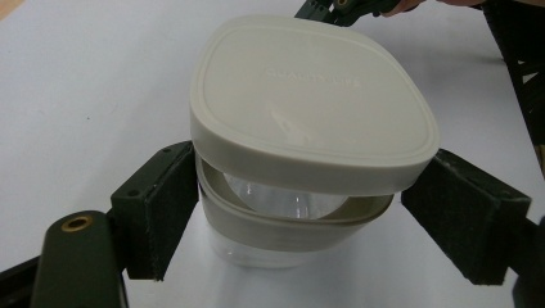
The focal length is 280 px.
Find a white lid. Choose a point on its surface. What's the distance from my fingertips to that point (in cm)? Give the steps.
Where the fingertips would meet: pixel (297, 159), depth ~ 11.2 cm
White lid: pixel (312, 122), depth ~ 7.3 cm
Forward = object depth - fingertip depth = 7.3 - 11.2 = -3.9 cm
Right of the fingertips ~ 0.1 cm
Down from the fingertips ~ -1.0 cm
Distance = sqrt(forward**2 + right**2 + down**2) = sqrt((-3.9)**2 + 0.1**2 + (-1.0)**2) = 4.0 cm
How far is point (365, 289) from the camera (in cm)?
17.8
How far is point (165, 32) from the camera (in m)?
0.267
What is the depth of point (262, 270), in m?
0.175
